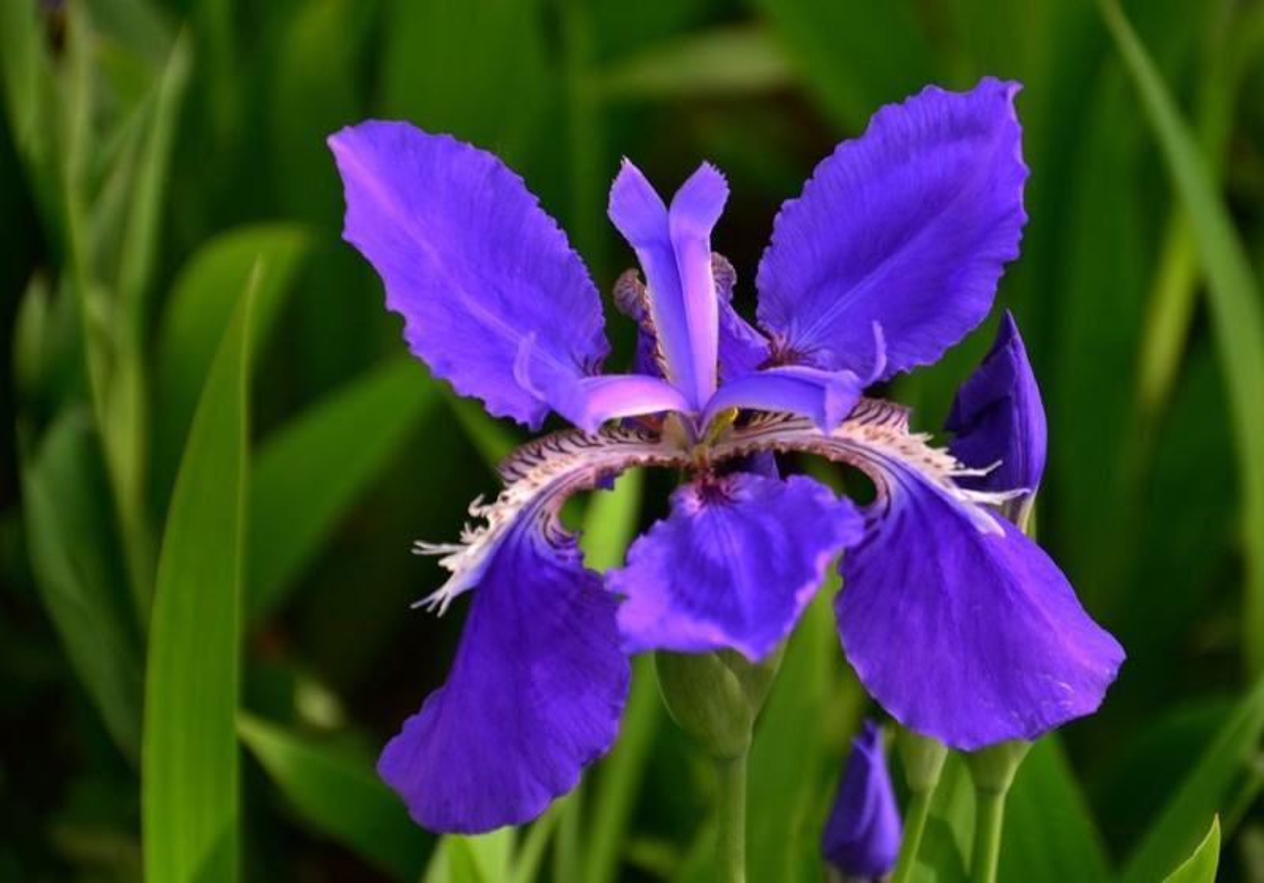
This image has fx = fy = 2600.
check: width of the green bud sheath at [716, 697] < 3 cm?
Yep.

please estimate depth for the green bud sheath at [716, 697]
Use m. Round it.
0.31 m.

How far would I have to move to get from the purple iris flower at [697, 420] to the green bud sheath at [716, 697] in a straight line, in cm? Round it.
3 cm.

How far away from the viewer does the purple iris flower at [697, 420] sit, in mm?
324 mm.

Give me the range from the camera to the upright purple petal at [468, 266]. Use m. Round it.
0.32 m.

